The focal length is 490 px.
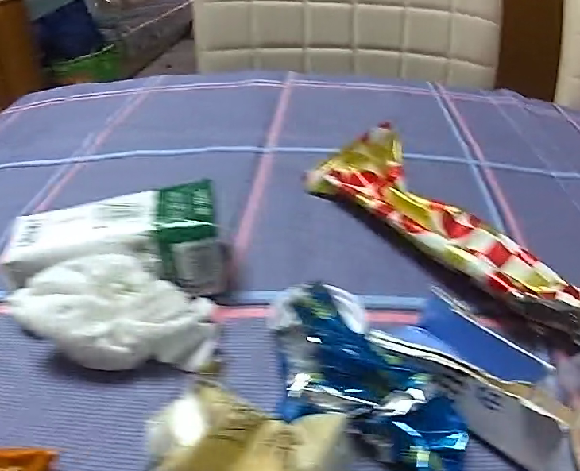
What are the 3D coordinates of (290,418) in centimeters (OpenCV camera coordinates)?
(0.0, 6.4, 16.4)

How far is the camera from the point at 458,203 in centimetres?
30.3

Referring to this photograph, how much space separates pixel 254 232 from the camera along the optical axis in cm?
27.2

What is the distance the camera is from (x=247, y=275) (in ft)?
0.795

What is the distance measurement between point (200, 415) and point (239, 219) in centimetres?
15.5

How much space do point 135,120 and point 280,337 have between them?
0.318 m

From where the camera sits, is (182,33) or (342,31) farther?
(182,33)

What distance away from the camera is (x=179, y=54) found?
12.332ft

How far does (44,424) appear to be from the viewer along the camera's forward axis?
0.551 feet

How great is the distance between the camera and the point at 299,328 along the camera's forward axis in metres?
0.181

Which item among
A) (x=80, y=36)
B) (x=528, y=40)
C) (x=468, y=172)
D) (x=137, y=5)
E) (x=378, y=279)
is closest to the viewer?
(x=378, y=279)

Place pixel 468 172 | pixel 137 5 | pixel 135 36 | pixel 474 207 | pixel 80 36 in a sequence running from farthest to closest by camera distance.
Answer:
pixel 137 5
pixel 135 36
pixel 80 36
pixel 468 172
pixel 474 207

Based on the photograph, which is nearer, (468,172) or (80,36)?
(468,172)

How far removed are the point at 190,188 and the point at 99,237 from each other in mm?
52

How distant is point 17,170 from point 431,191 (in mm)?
324

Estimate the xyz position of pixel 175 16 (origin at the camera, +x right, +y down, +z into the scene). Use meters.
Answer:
(-0.958, -1.993, 3.948)

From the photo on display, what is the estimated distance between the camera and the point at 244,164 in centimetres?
34.2

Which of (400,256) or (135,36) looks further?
(135,36)

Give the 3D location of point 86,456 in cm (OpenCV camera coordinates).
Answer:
(-7.7, 7.9, 15.7)

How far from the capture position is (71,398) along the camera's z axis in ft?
0.589

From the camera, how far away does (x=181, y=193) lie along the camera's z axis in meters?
0.232

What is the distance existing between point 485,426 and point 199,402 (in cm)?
10.1

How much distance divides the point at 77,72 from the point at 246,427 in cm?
271.6
